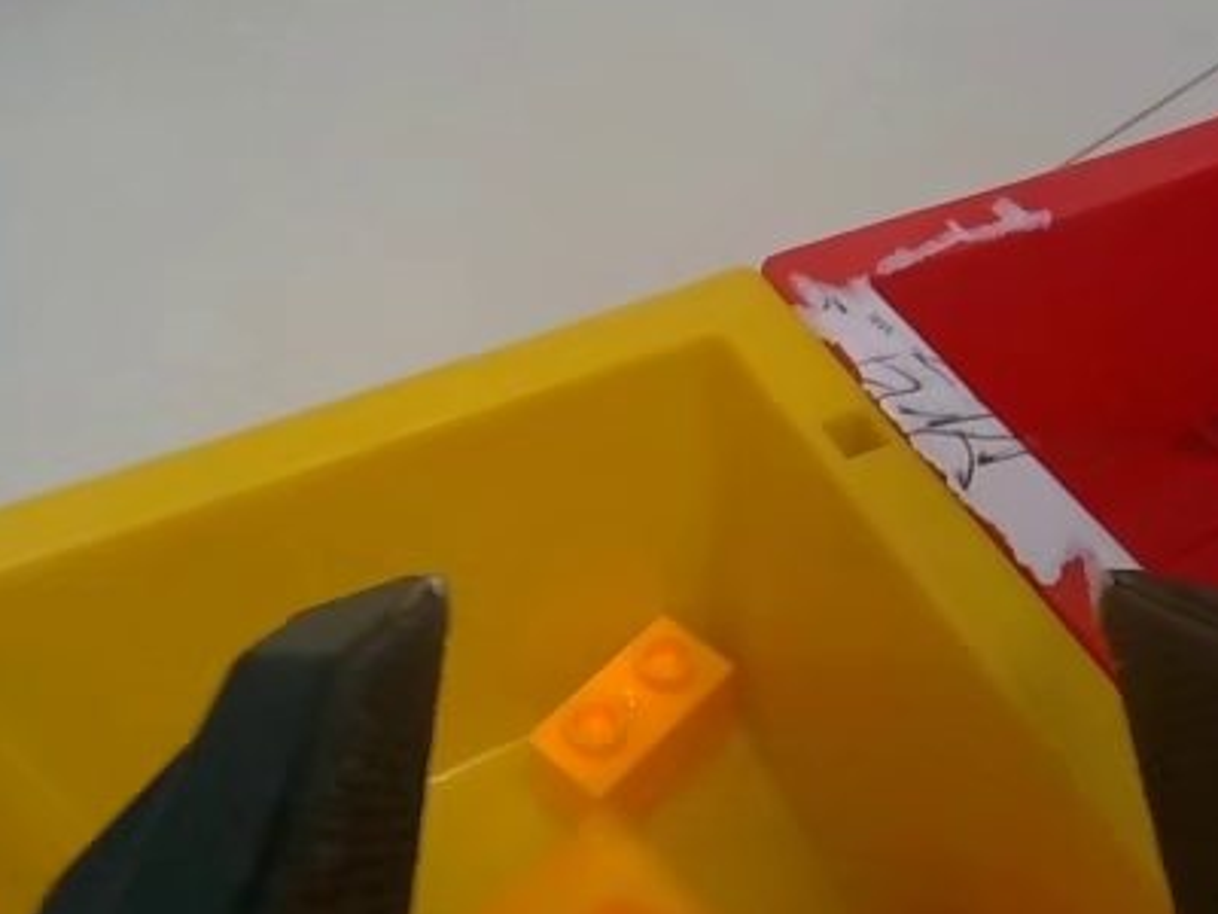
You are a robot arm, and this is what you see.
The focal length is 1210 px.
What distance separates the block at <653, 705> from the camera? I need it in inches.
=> The camera is 7.4in from the block at <653, 705>.
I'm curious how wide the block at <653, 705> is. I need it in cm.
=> Just about 1.9cm.
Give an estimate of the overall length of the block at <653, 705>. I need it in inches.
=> About 1.2in, I think.
